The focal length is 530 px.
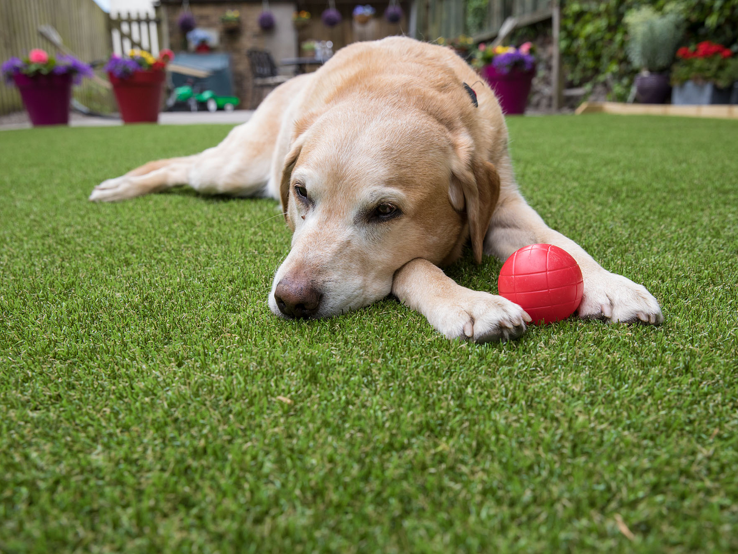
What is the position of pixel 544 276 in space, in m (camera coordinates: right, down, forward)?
(0.53, 0.00, 1.60)

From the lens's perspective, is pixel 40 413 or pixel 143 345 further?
pixel 143 345

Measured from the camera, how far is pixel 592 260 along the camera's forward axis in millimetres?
1862

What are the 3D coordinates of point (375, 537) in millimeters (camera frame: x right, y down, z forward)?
(11, 422, 858)

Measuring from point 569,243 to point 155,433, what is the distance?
159 cm

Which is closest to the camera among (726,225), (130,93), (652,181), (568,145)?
(726,225)

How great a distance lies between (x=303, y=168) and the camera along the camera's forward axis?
1967 mm

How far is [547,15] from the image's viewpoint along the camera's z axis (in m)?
12.3

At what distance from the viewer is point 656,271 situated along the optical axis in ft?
6.49

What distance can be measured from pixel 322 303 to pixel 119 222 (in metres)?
1.78

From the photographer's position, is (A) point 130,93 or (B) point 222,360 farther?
(A) point 130,93

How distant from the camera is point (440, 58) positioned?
2.66 meters

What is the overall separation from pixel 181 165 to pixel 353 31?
20.0 meters

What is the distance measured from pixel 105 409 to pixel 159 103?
11.6m

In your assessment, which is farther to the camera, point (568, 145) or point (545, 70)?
point (545, 70)

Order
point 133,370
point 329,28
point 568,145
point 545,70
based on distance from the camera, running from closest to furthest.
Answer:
point 133,370
point 568,145
point 545,70
point 329,28

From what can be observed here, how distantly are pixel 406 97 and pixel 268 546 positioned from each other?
1.75 metres

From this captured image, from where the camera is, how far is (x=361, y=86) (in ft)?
7.46

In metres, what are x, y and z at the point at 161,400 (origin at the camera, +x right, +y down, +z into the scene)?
(-0.48, 0.29, 1.24)

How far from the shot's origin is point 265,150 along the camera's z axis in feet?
11.7

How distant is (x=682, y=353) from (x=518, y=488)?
728mm

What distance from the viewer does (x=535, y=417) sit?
1.14 m

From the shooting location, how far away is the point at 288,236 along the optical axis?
2.64m
